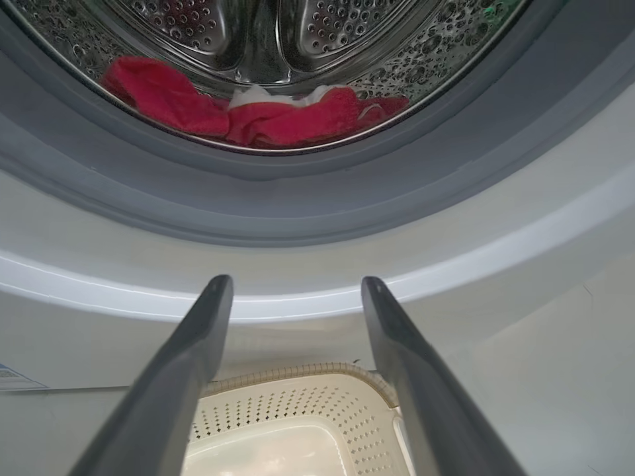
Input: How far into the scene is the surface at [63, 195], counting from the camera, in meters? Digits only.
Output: 0.149
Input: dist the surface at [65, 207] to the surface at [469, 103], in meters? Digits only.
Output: 0.207
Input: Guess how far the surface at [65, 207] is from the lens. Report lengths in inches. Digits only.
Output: 6.0
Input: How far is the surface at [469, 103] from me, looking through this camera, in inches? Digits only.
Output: 6.5
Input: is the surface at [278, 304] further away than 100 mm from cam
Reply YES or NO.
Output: YES.
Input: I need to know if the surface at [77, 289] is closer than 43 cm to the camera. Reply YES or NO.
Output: YES.
